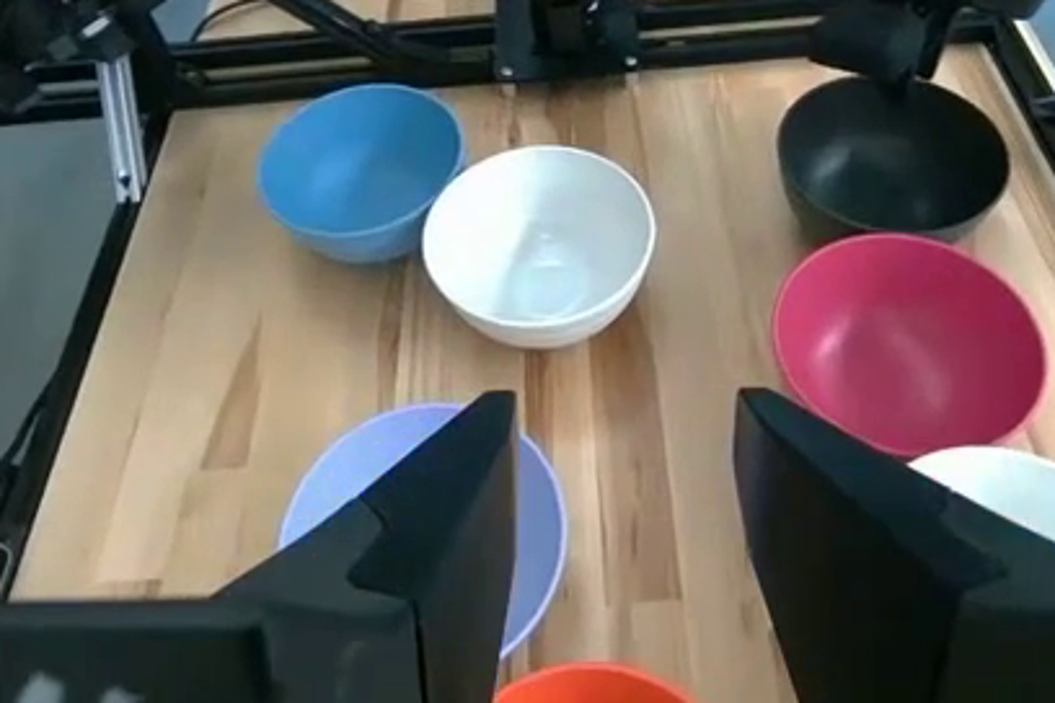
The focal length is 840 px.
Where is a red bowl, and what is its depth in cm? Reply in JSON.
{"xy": [911, 345], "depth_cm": 53.9}
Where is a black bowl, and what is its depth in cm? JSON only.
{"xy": [893, 158], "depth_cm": 61.7}
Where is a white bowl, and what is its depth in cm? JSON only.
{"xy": [544, 215], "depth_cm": 60.2}
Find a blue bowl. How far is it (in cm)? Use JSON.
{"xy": [365, 153], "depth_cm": 65.7}
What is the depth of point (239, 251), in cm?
65.3
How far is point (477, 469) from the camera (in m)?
0.081
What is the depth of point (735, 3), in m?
0.767
